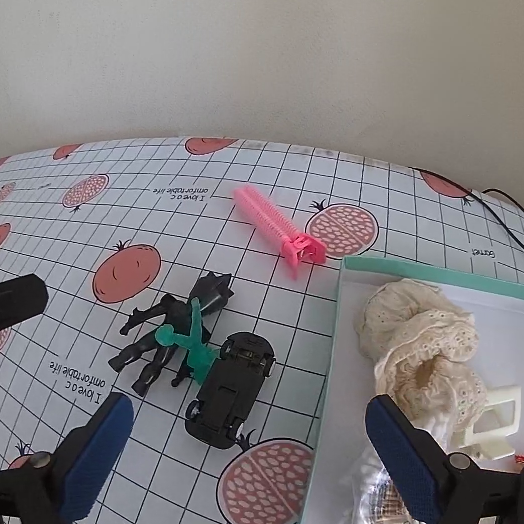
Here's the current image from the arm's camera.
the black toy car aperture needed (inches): 1.3
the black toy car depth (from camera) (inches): 7.1
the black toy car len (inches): 2.9
